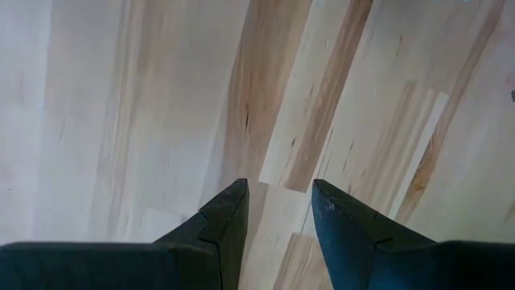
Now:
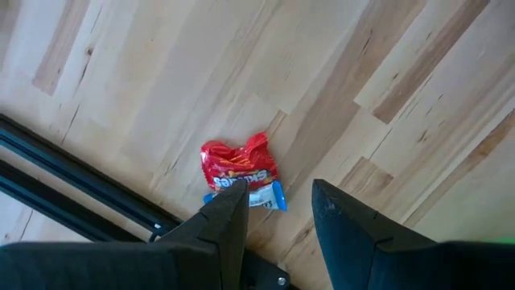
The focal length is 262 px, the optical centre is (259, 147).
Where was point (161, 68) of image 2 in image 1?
[33, 213]
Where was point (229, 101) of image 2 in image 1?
[124, 224]
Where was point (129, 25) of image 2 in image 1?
out of view
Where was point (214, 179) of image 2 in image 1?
out of view
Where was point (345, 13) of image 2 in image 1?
[210, 95]
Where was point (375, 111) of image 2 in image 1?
[287, 184]
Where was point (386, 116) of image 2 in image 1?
[301, 185]
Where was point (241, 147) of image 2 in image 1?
hidden
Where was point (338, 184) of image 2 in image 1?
[279, 268]
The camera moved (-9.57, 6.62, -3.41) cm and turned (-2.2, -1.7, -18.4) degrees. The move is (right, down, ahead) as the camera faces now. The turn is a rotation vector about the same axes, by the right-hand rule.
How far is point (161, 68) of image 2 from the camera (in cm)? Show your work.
Same point in image 1: (33, 213)
Lens distortion: small
Corrected for the turn = (33, 213) rotated by (2.2, 1.7, 18.4) degrees = (40, 130)
Shift in x = 40 - 161 = -121 px
Pixels from centre = 40 - 259 = -219 px
Depth = (focal length * move right - pixels from centre * move ahead) / shift = (262 * (-9.57) - (-219) * (-3.41)) / (-121) = (-2507.34 - 746.79) / (-121) = -3254.13 / (-121) = 26.9 cm
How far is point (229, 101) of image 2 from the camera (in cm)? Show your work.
Same point in image 1: (124, 224)
Lens distortion: small
Corrected for the turn = (124, 224) rotated by (2.2, 1.7, 18.4) degrees = (119, 168)
Shift in x = 119 - 229 = -110 px
Pixels from centre = 119 - 259 = -140 px
Depth = (focal length * move right - pixels from centre * move ahead) / shift = (262 * (-9.57) - (-140) * (-3.41)) / (-110) = (-2507.34 - 477.4) / (-110) = -2984.74 / (-110) = 27.1 cm
